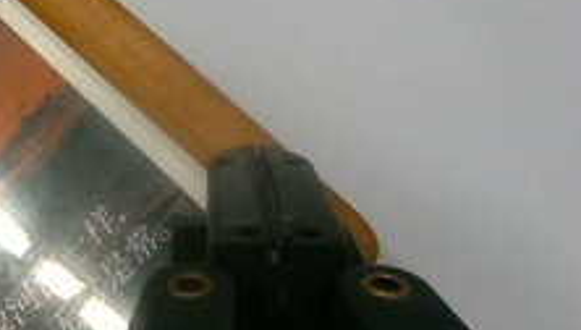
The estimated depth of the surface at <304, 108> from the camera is 18.8 centimeters.
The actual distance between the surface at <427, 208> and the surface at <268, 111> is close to 5.7 centimeters.
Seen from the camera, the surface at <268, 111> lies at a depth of 18.6 centimeters.
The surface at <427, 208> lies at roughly 17.3 centimeters from the camera.
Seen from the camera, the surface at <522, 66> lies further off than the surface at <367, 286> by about 13.1 centimeters.
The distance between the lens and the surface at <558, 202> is 17.8 centimeters.
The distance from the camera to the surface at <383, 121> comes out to 18.8 centimeters.
